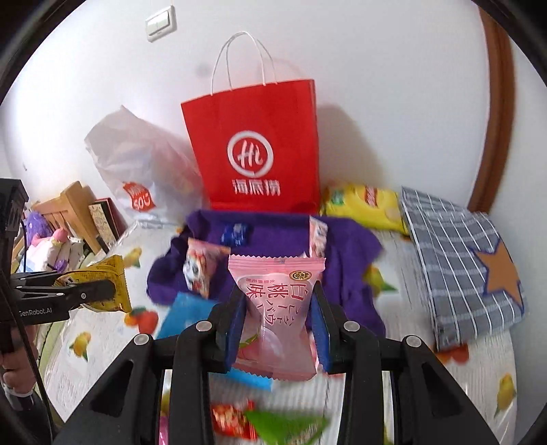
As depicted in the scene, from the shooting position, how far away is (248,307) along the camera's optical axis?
104 mm

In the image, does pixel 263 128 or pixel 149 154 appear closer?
pixel 263 128

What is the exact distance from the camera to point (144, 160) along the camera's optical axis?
343 mm

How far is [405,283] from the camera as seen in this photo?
0.953ft

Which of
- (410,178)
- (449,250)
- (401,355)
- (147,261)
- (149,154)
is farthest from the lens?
(410,178)

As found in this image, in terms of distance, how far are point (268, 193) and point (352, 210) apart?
0.534 ft

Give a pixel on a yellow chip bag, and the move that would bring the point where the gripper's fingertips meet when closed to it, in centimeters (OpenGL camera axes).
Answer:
(362, 205), offset (16.6, 8.9, -26.0)

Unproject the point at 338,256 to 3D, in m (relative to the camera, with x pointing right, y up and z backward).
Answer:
(0.101, -0.039, -0.339)

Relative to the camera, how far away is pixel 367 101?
0.344m

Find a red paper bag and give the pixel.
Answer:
[260,147]

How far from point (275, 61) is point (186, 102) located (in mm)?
199

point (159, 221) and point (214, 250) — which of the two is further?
point (159, 221)

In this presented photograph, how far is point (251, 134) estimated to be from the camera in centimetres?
31.7

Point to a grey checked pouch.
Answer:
[468, 260]

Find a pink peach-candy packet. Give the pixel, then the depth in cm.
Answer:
(277,308), 9.5 cm

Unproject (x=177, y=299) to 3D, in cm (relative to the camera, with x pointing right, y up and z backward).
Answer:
(-13.5, -8.9, -24.9)

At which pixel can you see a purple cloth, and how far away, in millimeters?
(274, 233), 410 millimeters

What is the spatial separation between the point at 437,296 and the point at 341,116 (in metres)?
0.379

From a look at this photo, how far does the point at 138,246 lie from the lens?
432mm

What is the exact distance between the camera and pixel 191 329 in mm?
74

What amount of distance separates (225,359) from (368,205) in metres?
0.393

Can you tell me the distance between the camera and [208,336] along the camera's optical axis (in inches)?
2.83
